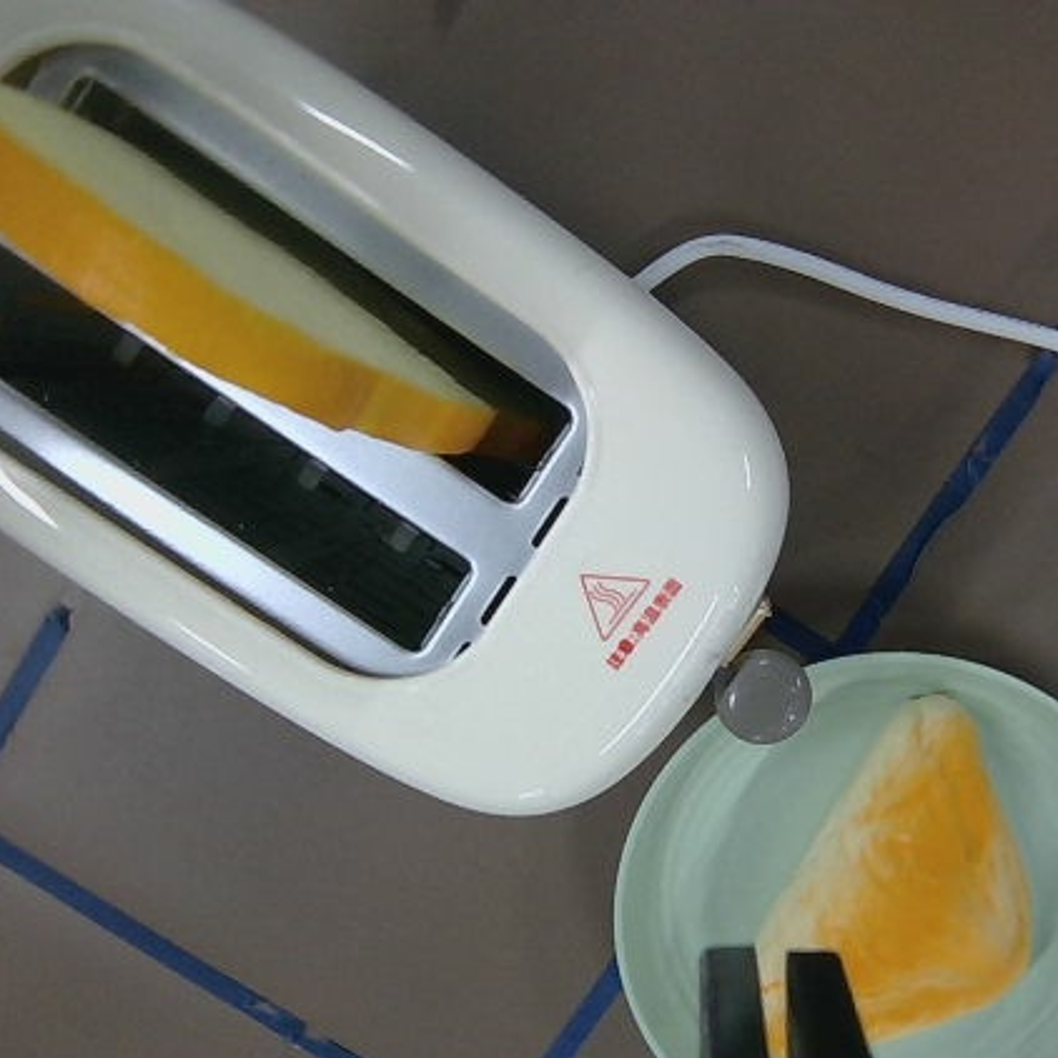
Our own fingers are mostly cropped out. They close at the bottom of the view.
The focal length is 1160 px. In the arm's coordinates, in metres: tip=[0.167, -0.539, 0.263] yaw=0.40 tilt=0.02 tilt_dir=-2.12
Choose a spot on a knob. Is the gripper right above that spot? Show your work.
Knob: at (760, 700)
Where the gripper would land: (728, 687)
Error right in the image ≈ 0.006 m
Error up in the image ≈ 0.021 m
Image right, in the arm's axes = (cos(yaw), sin(yaw)) = (cos(0.40), sin(0.40)) = (0.921, 0.389)
Image up, in the arm's axes = (-sin(yaw), cos(yaw)) = (-0.389, 0.921)
Move = error right × image right + error up × image up = 0.006 × (0.921, 0.389) + 0.021 × (-0.389, 0.921) = (-0.003, 0.022) m
Goal = tip + move = (0.167, -0.539) + (-0.003, 0.022) = (0.164, -0.517) m
Distance to move = √((-0.003)² + 0.022²) = 0.022 m
Lined up (within 0.02 m)? 0.022 ≥ 0.02, so no
